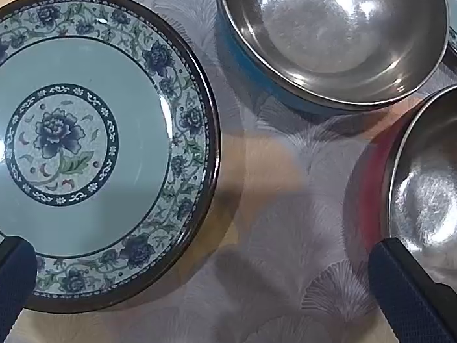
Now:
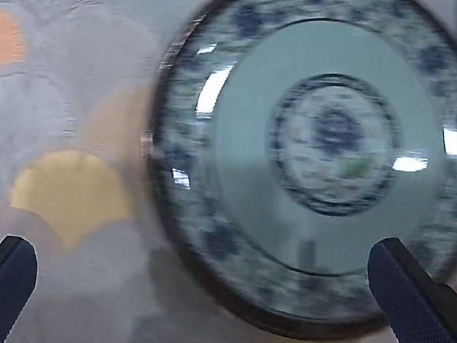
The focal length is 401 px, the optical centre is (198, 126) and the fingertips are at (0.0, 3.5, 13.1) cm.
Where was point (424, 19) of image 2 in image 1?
[145, 21]
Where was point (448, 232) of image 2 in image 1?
[167, 230]
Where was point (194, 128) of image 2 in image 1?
out of view
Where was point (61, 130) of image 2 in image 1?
out of view
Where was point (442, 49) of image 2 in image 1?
[166, 47]
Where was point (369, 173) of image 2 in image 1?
[84, 169]
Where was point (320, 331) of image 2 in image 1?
[46, 304]
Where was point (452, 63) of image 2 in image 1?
[177, 60]
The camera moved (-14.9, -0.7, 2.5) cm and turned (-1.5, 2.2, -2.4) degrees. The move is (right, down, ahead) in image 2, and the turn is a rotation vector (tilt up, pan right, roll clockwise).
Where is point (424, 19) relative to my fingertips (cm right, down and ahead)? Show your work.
Same point in image 1: (145, 21)
Lens distortion: too large to triangulate
Depth by eye ≈ 18.4 cm
Right of the camera ≈ 12.0 cm
Down from the camera ≈ -5.7 cm
From the fingertips = (right, down, depth) − fingertips = (12.0, -5.7, 18.4) − (0.0, 3.5, 13.1) = (12.0, -9.2, 5.3) cm
Would the fingertips close on that exact spot? no
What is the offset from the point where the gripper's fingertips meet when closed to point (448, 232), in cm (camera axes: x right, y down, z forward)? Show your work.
Same point in image 1: (167, 230)
Lens distortion: too large to triangulate
Depth by eye ≈ 16.8 cm
Right of the camera ≈ 12.6 cm
Down from the camera ≈ 5.3 cm
From the fingertips = (right, down, depth) − fingertips = (12.6, 5.3, 16.8) − (0.0, 3.5, 13.1) = (12.6, 1.8, 3.7) cm
Would the fingertips close on that exact spot? no
